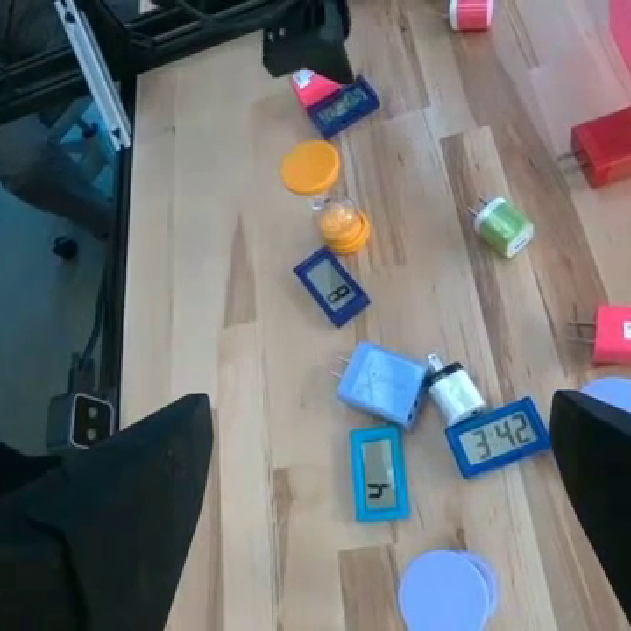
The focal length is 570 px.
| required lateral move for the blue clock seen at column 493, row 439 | Right. |
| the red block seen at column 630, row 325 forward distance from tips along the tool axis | 24.0cm. |
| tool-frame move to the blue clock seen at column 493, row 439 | 9.3cm to the right / 15.5cm down / 23.1cm forward. |
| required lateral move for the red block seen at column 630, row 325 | Right. |
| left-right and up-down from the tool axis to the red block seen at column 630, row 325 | 17.6cm to the right / 7.7cm down. |
